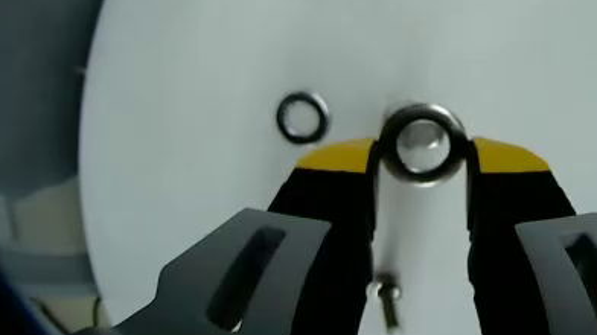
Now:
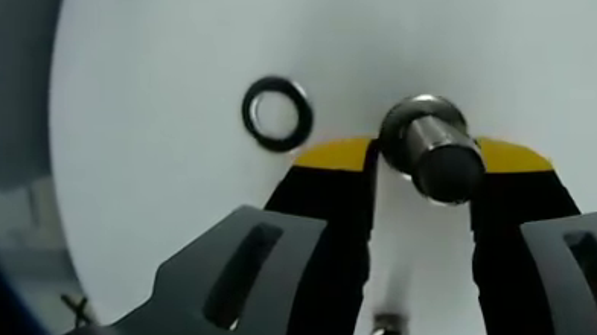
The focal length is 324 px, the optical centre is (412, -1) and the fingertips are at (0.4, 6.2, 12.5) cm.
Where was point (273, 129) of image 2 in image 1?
[299, 129]
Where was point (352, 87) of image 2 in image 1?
[358, 98]
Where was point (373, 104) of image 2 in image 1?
[374, 110]
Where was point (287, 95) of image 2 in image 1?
[310, 103]
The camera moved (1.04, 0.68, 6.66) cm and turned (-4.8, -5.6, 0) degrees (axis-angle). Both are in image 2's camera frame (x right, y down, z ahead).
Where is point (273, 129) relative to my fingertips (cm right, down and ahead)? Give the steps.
Same point in image 1: (299, 129)
Lens distortion: significant, but it mostly cancels in the depth
Without the rotation = (299, 129) rotated by (4.8, 5.6, 0) degrees = (336, 95)
Shift in x = 336 - 273 = 63 px
Pixels from centre = 336 - 412 = -76 px
Depth = (focal length × move right - pixels from centre × move ahead) / shift = (324 × 1.04 - (-76) × 6.66) / 63 = (336.96 - (-506.16)) / 63 = 843.12 / 63 = 13.4 cm
Right of the camera ≈ -6.6 cm
Down from the camera ≈ 6.1 cm
From the fingertips = (right, down, depth) - fingertips = (-6.6, 6.1, 13.4) - (0.4, 6.2, 12.5) = (-7.0, -0.1, 0.9) cm
Is that point where the fingertips would close? no
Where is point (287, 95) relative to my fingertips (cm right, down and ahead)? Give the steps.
Same point in image 1: (310, 103)
Lens distortion: significant, but it mostly cancels in the depth
Without the rotation = (310, 103) rotated by (4.8, 5.6, 0) degrees = (346, 72)
Shift in x = 346 - 287 = 59 px
Pixels from centre = 346 - 412 = -66 px
Depth = (focal length × move right - pixels from centre × move ahead) / shift = (324 × 1.04 - (-66) × 6.66) / 59 = (336.96 - (-439.56)) / 59 = 776.52 / 59 = 13.2 cm
Right of the camera ≈ -5.6 cm
Down from the camera ≈ 4.3 cm
From the fingertips = (right, down, depth) - fingertips = (-5.6, 4.3, 13.2) - (0.4, 6.2, 12.5) = (-6.0, -1.9, 0.7) cm
Is that point where the fingertips would close? no
